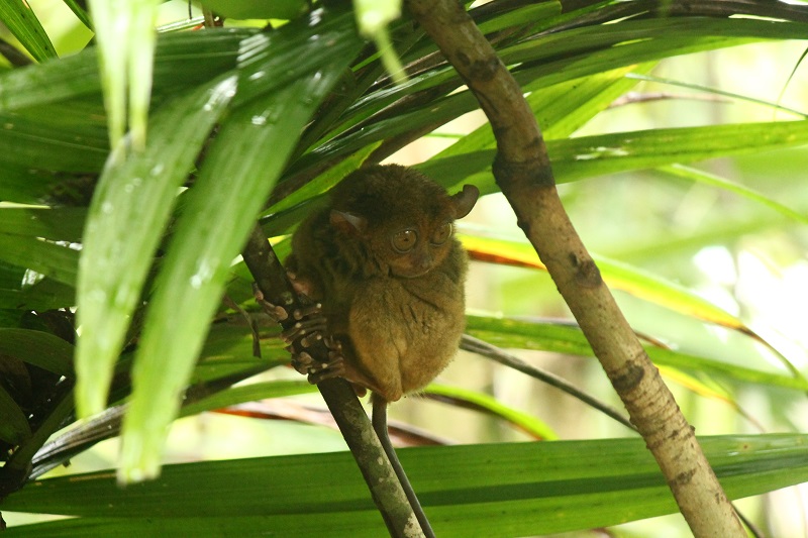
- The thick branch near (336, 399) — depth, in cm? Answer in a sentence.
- Seen from the camera, the thick branch near (336, 399) lies at a depth of 60 centimeters.
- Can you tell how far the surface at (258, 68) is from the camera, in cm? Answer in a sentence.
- Along the camera's viewing axis, the surface at (258, 68) is 47 centimeters out.
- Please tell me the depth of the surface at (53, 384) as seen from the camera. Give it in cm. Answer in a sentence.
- From the viewpoint of this photo, the surface at (53, 384) is 67 centimeters away.
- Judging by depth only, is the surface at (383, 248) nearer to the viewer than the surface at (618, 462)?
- No
